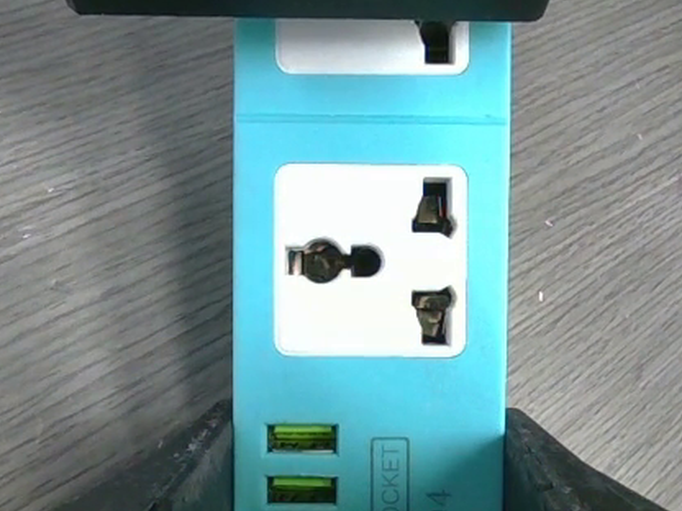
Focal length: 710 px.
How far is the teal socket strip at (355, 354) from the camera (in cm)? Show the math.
True span ≈ 4.8 cm
Opposite edges: (234, 353), (506, 357)
Span in the image = sqrt((506 - 234)^2 + (357 - 353)^2) = 272 px
Distance from the camera = focal length * true span / span in the image = 710 * 4.8 / 272 = 12.5 cm
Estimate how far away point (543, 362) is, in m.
0.204
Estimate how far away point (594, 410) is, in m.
0.210
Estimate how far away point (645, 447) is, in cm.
21.7
